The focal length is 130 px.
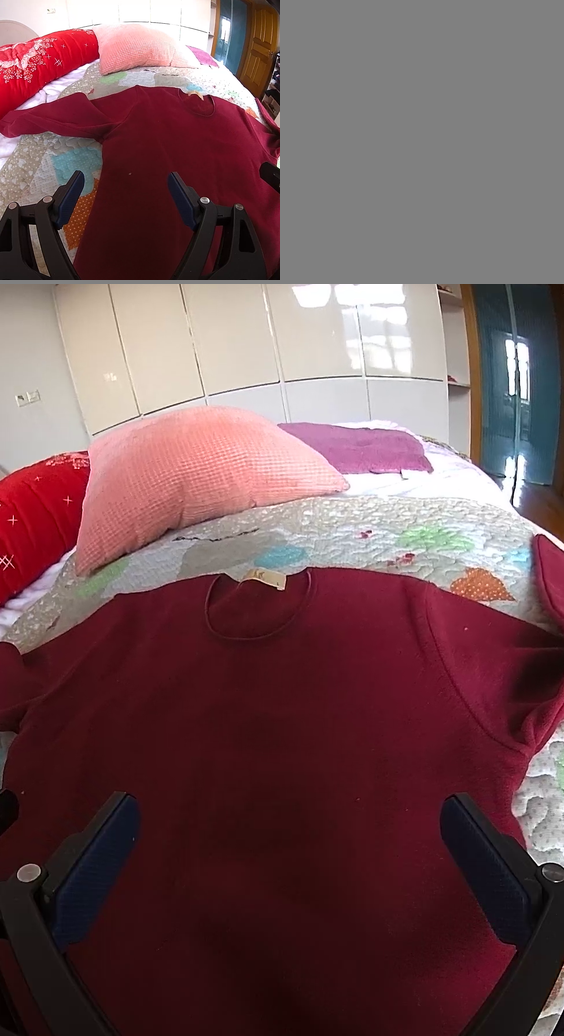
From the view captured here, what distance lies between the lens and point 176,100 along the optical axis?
290 millimetres

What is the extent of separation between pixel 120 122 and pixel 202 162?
0.14m

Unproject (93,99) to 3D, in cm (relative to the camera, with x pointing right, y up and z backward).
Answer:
(-10.5, 9.3, -28.2)

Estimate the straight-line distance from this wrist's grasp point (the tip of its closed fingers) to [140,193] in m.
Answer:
0.04

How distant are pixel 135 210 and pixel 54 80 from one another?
533 mm

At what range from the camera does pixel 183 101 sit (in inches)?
11.42

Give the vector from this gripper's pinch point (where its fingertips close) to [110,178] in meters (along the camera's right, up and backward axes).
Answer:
(-0.022, -0.013, -0.031)

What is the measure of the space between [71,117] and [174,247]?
0.817ft

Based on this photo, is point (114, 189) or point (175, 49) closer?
point (114, 189)

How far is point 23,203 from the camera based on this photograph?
0.12 meters

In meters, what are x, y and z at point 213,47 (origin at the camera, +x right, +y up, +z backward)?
(1.496, 1.775, -1.829)

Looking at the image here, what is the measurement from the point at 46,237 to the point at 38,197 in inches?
5.86

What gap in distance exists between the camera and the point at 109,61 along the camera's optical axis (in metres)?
0.35

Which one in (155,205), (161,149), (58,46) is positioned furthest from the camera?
(58,46)

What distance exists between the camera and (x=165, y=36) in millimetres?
386

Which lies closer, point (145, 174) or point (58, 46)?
point (145, 174)

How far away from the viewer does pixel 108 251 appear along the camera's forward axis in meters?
0.10

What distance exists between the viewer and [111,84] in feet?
1.14

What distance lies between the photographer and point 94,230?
0.384 ft

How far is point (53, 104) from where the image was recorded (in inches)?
8.91

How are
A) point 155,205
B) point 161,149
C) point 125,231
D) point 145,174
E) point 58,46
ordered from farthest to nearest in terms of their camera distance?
1. point 58,46
2. point 161,149
3. point 145,174
4. point 155,205
5. point 125,231

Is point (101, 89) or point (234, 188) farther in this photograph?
point (101, 89)

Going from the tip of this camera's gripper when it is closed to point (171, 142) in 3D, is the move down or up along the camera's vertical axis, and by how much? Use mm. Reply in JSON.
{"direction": "up", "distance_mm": 33}

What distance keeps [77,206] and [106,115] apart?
0.560 ft

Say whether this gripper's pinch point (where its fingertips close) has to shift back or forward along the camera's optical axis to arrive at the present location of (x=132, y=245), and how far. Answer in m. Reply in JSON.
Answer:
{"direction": "back", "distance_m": 0.019}

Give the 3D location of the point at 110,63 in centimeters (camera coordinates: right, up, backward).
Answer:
(-8.4, 23.7, -35.4)

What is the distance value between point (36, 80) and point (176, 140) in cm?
44.1
